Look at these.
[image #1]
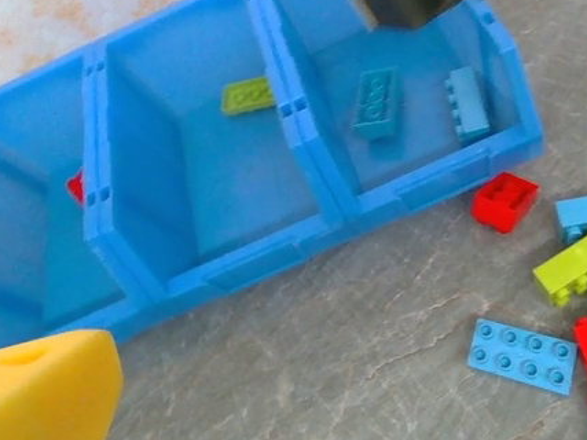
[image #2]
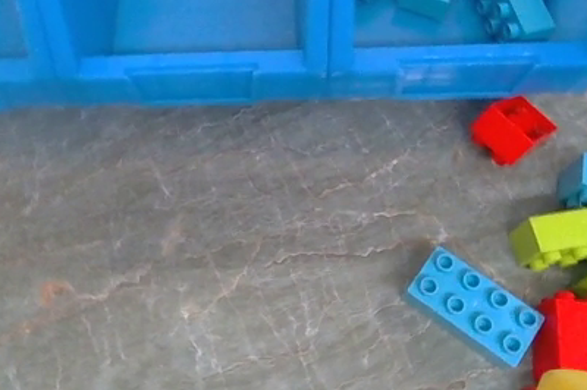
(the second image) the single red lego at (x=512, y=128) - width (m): 0.03
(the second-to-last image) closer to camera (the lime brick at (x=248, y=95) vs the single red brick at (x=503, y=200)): single red brick
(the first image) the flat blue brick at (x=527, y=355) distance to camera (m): 0.34
